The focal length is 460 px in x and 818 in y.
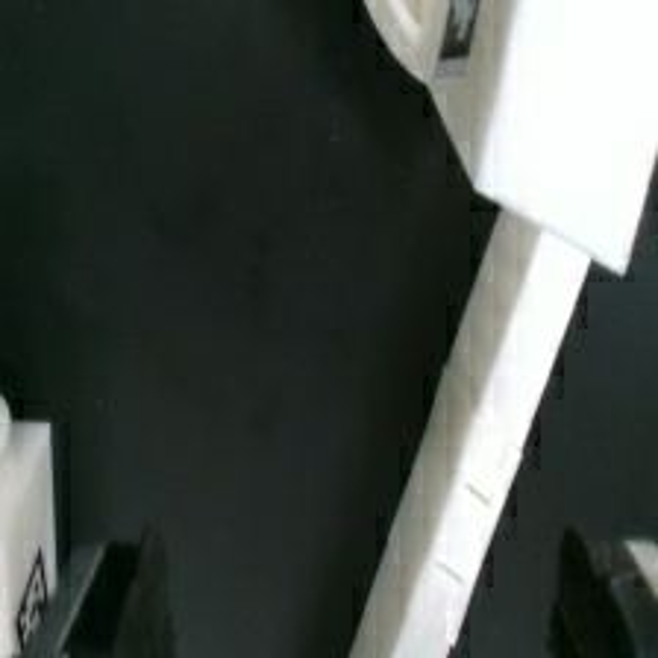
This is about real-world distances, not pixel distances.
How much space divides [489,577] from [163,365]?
15.3 centimetres

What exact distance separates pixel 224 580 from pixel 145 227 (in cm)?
8.9

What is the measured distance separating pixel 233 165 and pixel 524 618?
0.577 feet

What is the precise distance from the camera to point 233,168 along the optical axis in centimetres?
17.1

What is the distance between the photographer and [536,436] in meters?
0.205

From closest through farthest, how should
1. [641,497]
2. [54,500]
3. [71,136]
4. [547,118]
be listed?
[547,118] < [71,136] < [54,500] < [641,497]

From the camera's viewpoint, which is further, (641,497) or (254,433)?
(641,497)

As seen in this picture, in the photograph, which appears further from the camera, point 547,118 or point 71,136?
point 71,136

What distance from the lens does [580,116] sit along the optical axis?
9.1 centimetres

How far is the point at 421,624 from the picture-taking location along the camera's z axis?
0.179 m

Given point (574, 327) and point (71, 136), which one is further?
point (574, 327)

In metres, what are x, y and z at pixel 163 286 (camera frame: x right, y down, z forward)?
(-0.064, -0.008, 0.175)

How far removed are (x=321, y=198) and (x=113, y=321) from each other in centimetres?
8.3

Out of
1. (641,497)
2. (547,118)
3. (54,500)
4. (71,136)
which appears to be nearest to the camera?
(547,118)

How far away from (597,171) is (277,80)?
109 mm

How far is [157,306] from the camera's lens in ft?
0.578

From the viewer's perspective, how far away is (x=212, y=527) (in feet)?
0.636

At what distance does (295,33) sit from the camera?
0.166 metres

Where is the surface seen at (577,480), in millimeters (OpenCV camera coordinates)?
(110, 40, 211)

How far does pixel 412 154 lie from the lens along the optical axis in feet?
0.584

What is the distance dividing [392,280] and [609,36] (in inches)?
4.03

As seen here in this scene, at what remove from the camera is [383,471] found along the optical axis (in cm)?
19.9

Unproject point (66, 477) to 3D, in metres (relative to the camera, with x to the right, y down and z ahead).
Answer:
(-0.105, 0.034, 0.183)
